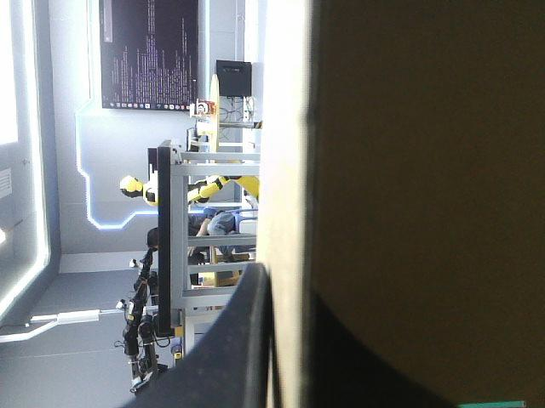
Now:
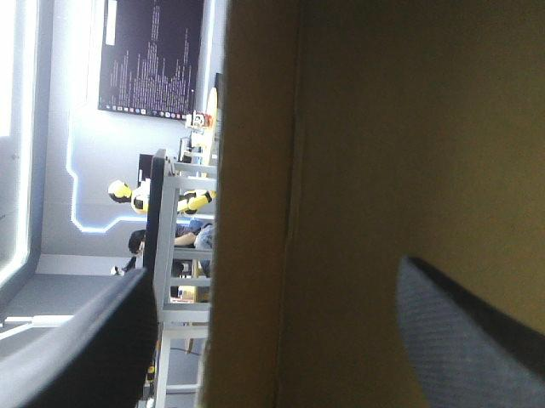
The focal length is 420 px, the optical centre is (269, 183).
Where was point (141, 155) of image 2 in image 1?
[149, 150]
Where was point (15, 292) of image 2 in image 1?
[40, 294]
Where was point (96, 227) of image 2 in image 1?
[113, 223]
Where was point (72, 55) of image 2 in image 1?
[72, 55]
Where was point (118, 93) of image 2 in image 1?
[121, 90]
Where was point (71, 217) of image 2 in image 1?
[87, 216]
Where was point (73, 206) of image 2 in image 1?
[88, 206]
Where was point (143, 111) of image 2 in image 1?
[147, 106]
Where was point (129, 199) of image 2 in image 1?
[140, 193]
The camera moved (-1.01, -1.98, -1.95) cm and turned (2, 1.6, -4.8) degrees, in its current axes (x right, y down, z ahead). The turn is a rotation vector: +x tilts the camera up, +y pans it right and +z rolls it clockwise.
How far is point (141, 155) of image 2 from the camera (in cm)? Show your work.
In image 1: (149, 150)
Lens distortion: small
Corrected for the turn = (149, 150) rotated by (-2, -1.6, 4.8) degrees = (139, 154)
Shift in x = 139 - 141 = -2 px, too small to triangulate
Depth ≈ 534.2 cm
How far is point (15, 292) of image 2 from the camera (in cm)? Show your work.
In image 1: (40, 294)
Lens distortion: small
Corrected for the turn = (40, 294) rotated by (-2, -1.6, 4.8) degrees = (13, 291)
Shift in x = 13 - 15 = -2 px, too small to triangulate
Depth ≈ 468.8 cm
